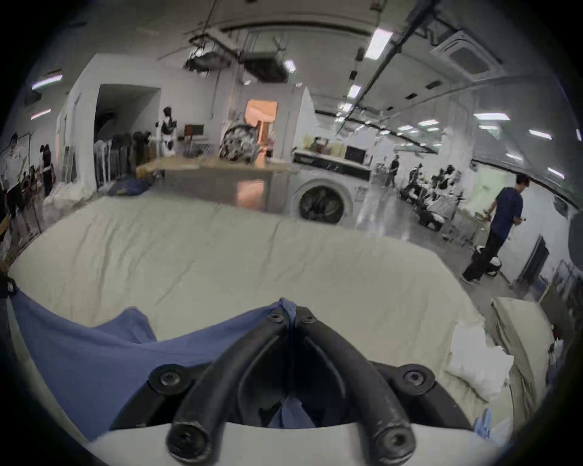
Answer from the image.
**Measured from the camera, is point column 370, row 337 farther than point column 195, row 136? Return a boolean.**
False

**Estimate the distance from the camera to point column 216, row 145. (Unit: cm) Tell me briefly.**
Maybe 508 centimetres.

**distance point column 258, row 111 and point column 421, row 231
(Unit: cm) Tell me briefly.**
644 centimetres

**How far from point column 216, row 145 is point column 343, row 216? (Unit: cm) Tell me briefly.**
Close to 559 centimetres.

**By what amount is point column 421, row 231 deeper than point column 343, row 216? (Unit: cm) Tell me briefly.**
Estimated 166 centimetres.

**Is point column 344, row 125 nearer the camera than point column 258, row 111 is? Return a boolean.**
False

